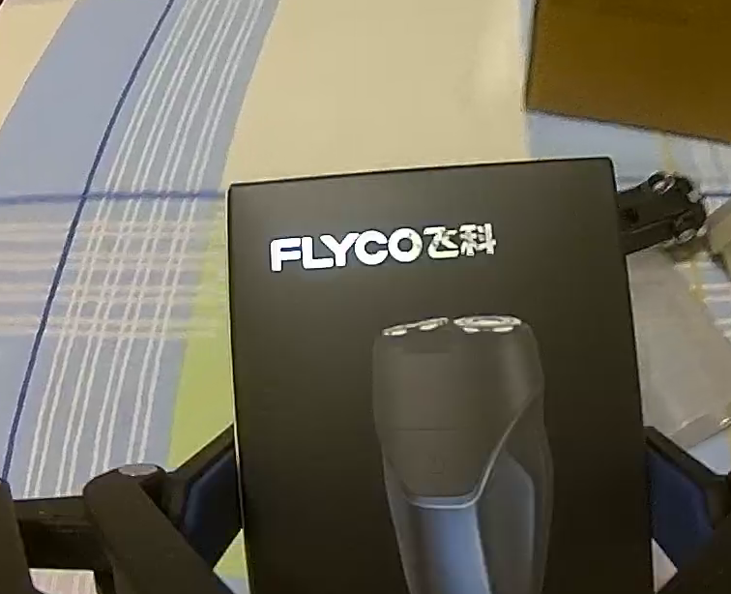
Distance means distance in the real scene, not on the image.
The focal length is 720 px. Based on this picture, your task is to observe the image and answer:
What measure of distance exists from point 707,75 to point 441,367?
248mm

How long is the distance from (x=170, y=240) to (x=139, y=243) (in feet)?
0.050

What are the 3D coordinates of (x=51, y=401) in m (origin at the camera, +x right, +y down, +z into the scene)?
(-0.134, 0.045, 0.284)

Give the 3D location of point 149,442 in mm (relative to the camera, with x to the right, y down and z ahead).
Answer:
(-86, 57, 272)

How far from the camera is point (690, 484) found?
0.354 ft

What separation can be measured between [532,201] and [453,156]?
209mm

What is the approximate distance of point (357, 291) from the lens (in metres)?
0.133

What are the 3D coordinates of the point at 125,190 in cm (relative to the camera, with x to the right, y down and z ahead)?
(-12.0, -5.1, 34.1)

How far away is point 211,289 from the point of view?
0.307 m

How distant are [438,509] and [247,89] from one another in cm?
30.1

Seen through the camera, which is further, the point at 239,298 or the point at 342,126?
the point at 342,126

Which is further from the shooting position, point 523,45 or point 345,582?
point 523,45

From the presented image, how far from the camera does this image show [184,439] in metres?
0.272

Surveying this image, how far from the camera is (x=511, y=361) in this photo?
12.3cm

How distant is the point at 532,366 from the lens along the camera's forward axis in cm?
12.5

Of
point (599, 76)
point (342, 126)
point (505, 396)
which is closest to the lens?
point (505, 396)

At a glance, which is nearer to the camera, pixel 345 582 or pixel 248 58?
pixel 345 582

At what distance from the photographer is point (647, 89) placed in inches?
12.28

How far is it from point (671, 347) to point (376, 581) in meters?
0.192

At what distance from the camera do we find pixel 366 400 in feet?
0.424

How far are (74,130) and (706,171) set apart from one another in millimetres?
330

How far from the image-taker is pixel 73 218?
0.334 m

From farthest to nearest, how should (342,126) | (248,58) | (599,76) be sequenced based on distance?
(248,58) > (342,126) > (599,76)
